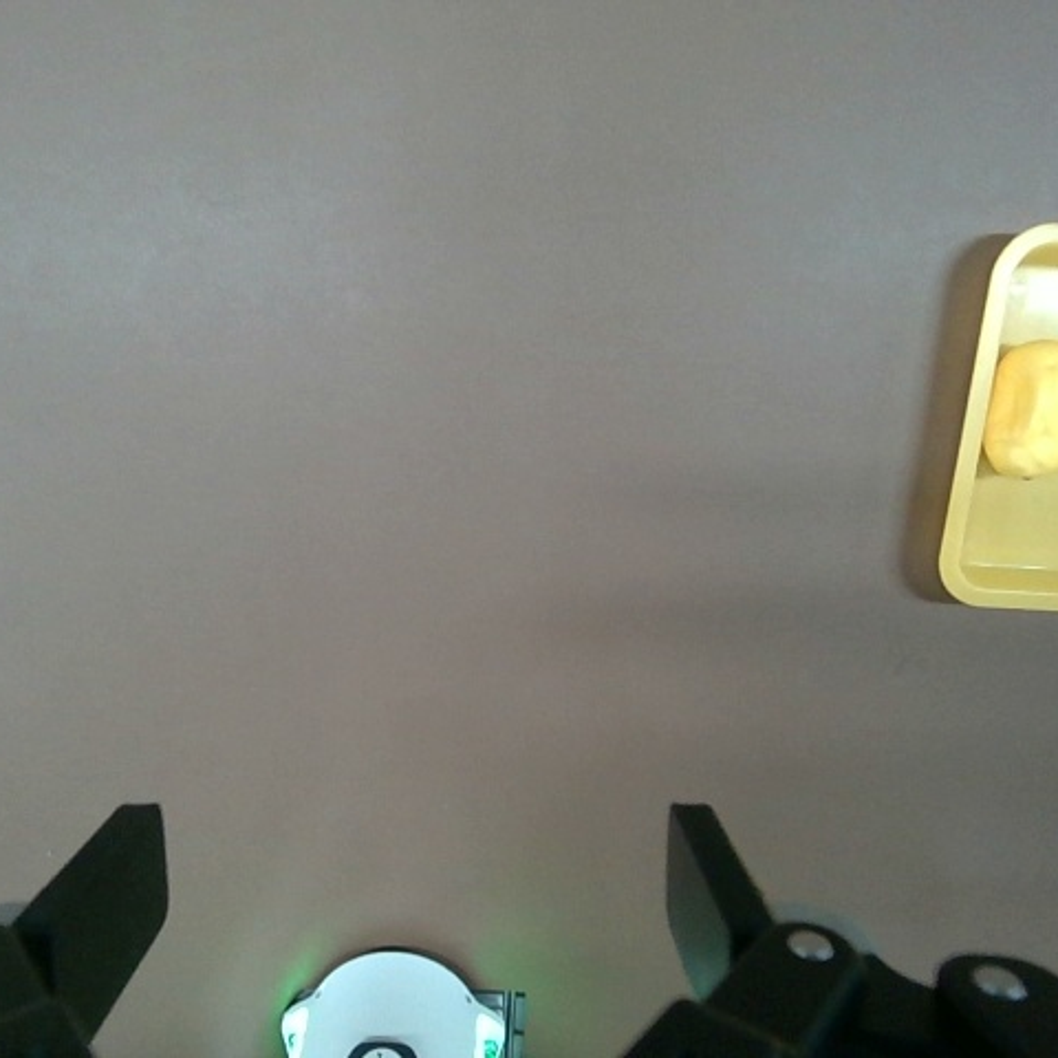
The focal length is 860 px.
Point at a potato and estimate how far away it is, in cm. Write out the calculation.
Pixel: (1043, 408)
Endpoints: (1029, 478), (1052, 339)
Span in the image = √((1052 − 1029)² + (478 − 339)²) = 141 px
Real span ≈ 9.5 cm
Depth = focal length × real span / span in the image = 860 × 9.5 / 141 = 57.9 cm
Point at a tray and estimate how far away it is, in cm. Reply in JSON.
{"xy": [1052, 585], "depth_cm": 62.3}
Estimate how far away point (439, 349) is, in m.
0.611
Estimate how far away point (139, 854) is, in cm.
14.0
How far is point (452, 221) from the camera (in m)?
0.592
